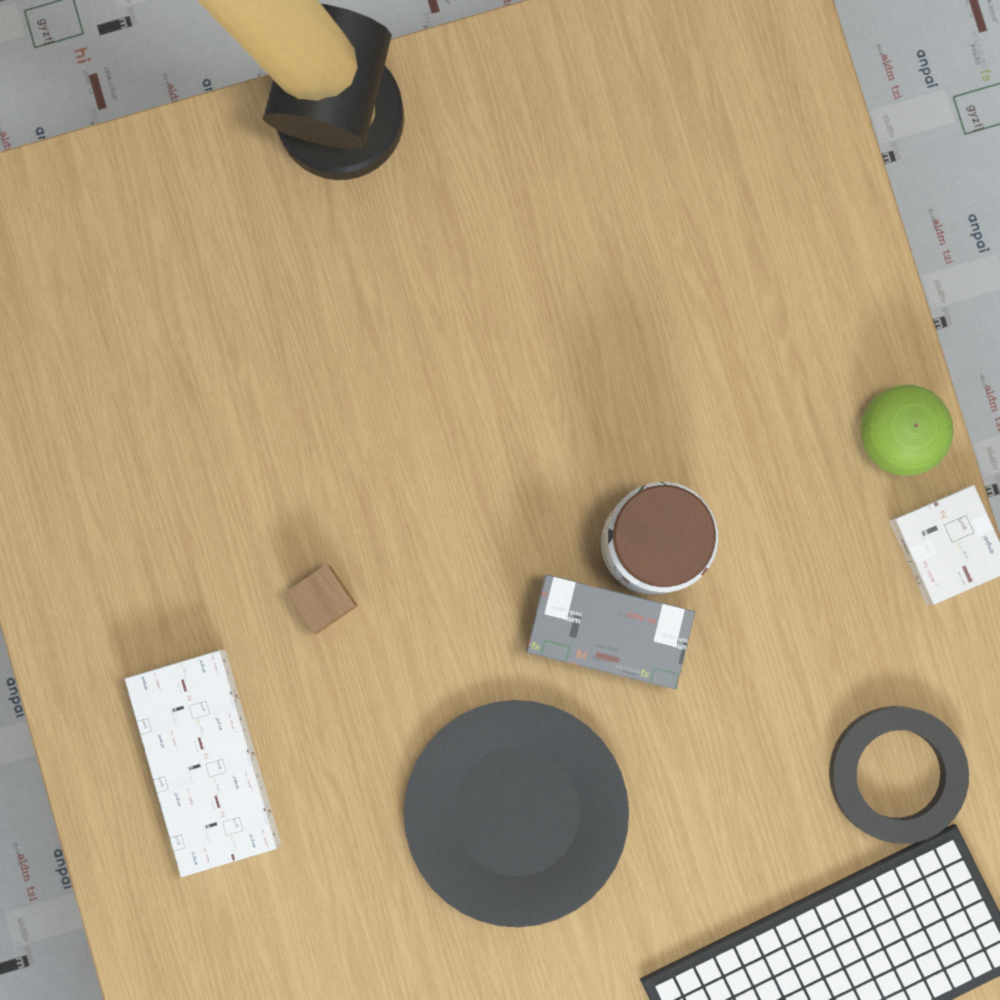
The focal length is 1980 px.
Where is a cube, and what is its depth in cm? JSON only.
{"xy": [321, 599], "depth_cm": 167.6}
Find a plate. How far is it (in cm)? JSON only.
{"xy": [516, 813], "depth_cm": 170.2}
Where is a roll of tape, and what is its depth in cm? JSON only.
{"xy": [946, 789], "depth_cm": 168.3}
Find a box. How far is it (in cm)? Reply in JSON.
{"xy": [610, 631], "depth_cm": 164.5}
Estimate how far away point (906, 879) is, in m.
1.685
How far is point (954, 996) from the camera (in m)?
1.681
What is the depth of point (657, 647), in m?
1.644
